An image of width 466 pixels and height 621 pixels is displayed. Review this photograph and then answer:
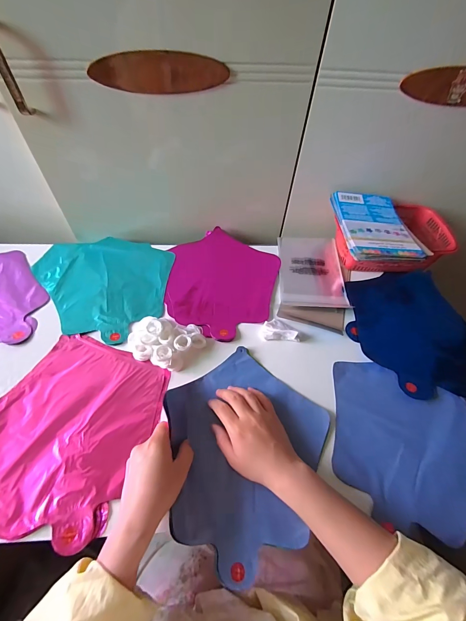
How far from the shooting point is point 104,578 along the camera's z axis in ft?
0.847

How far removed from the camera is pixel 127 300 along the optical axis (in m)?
0.519

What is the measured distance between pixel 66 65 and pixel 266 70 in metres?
0.357

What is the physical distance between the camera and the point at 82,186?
566mm

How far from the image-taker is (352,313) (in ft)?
1.718

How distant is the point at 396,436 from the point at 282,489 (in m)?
0.191

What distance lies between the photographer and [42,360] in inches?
17.53

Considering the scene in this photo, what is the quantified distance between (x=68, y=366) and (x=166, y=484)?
244 millimetres

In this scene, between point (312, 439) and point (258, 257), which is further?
point (258, 257)

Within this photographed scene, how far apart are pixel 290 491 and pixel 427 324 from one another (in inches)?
14.99

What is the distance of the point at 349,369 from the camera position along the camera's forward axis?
18.10 inches

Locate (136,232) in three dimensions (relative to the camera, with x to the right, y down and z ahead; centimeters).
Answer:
(-22.2, -17.9, 66.2)

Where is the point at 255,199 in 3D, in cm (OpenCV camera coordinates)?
(5.4, -26.9, 70.2)

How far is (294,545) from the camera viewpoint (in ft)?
1.081

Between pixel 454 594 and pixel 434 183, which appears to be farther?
pixel 434 183

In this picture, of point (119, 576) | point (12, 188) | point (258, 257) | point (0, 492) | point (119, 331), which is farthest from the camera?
point (12, 188)

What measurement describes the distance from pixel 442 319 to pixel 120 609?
59.9 cm

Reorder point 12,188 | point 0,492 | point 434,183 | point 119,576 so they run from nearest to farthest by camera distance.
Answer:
point 119,576, point 0,492, point 434,183, point 12,188

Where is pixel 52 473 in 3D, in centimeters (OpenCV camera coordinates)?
(-22.2, 20.1, 35.5)

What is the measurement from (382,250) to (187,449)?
0.424m

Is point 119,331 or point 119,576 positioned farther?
point 119,331

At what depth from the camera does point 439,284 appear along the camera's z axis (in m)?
1.055

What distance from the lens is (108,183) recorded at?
587mm
